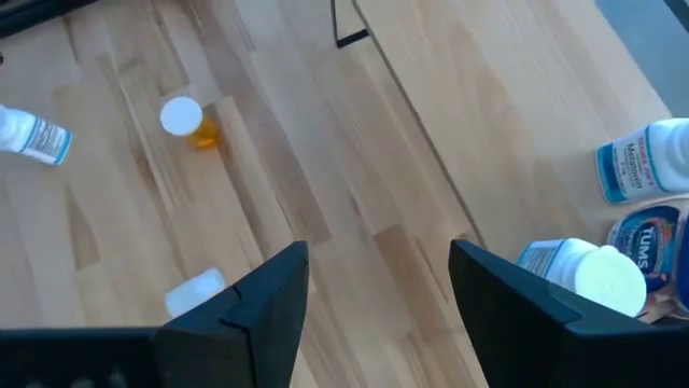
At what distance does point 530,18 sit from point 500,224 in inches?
7.55

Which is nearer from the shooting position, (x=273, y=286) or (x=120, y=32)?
(x=273, y=286)

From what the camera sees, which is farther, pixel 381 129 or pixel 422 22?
pixel 381 129

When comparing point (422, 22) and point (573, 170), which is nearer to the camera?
point (573, 170)

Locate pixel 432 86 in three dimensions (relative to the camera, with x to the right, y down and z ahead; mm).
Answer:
(71, -95, 303)

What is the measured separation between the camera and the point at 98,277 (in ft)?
1.38

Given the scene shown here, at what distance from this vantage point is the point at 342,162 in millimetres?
450

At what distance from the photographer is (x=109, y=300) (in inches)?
16.40

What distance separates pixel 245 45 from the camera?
18.92 inches

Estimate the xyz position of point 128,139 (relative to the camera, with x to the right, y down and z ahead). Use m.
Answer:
(-0.294, -0.074, 0.456)

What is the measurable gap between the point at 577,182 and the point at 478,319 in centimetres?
25.4

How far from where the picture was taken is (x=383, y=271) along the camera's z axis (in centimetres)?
42.3

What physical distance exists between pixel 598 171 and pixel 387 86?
27.4 centimetres

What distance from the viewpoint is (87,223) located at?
0.43 metres

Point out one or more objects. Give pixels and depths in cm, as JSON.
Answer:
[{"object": "shelf stand white bottles", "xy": [644, 162], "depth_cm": 23.6}]

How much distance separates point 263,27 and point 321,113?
154 mm

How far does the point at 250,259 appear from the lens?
0.43 m

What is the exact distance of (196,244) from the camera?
0.43 m
